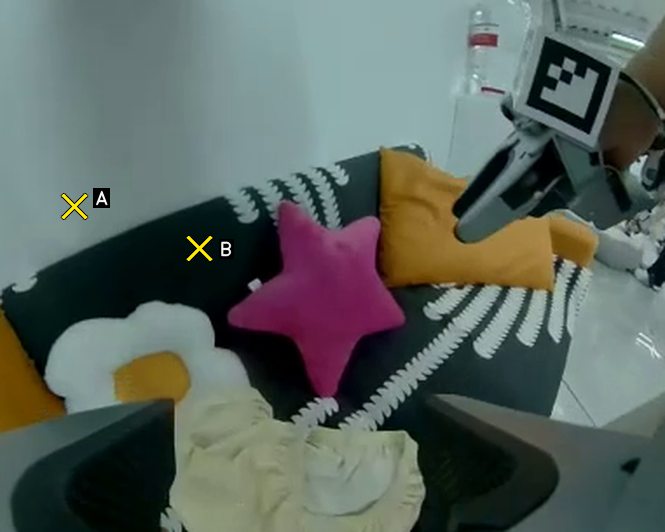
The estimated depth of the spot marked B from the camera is forty-two centimetres.
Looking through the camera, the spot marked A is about twenty-nine centimetres away.
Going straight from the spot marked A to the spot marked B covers twenty-two centimetres.
